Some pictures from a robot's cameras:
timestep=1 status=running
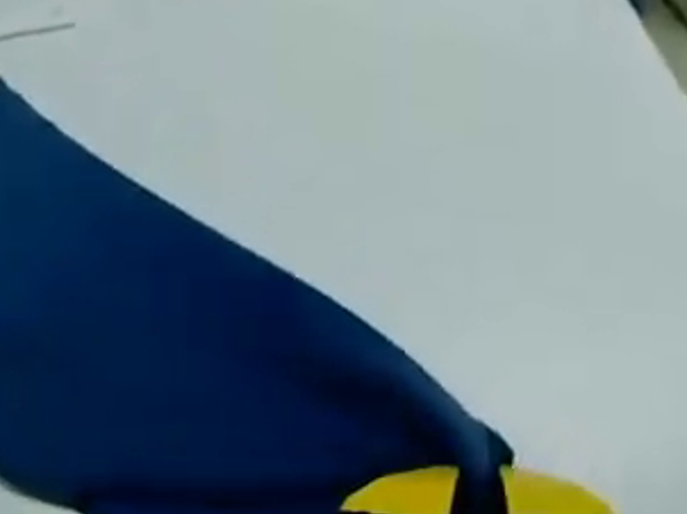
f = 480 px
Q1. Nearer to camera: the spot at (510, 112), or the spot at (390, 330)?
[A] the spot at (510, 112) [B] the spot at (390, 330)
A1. [B] the spot at (390, 330)

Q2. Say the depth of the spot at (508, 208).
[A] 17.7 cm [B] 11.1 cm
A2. [A] 17.7 cm

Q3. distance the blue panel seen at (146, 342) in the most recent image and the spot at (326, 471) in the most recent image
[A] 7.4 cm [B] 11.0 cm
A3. [A] 7.4 cm

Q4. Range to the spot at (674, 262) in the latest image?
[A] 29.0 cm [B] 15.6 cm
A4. [B] 15.6 cm

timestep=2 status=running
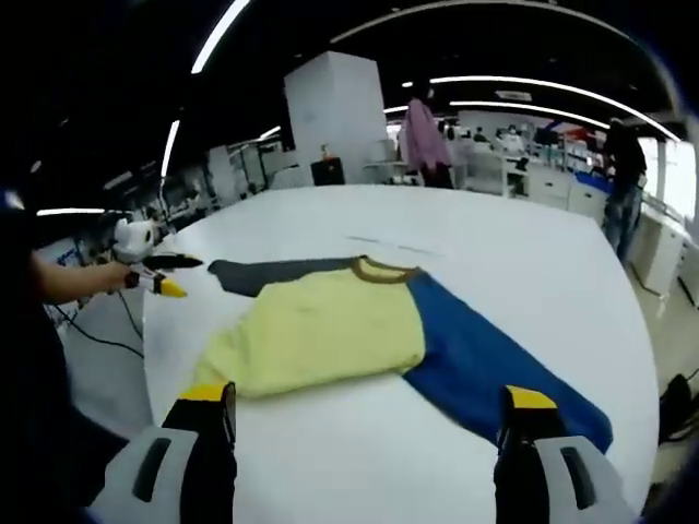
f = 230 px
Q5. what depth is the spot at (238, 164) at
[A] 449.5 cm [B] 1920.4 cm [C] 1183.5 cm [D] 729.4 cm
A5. [A] 449.5 cm

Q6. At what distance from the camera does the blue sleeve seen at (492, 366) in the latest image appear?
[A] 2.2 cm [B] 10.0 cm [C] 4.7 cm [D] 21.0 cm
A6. [D] 21.0 cm

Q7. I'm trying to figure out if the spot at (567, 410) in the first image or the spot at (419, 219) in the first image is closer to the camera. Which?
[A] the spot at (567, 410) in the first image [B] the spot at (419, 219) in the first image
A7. [A] the spot at (567, 410) in the first image

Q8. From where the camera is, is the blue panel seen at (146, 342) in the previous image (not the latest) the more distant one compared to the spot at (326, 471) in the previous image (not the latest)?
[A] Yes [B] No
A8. [A] Yes

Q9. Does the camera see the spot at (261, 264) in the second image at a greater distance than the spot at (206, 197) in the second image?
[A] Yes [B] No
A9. [B] No

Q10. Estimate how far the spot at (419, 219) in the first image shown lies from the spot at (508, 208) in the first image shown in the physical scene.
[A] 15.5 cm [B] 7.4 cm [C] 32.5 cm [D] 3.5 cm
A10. [D] 3.5 cm

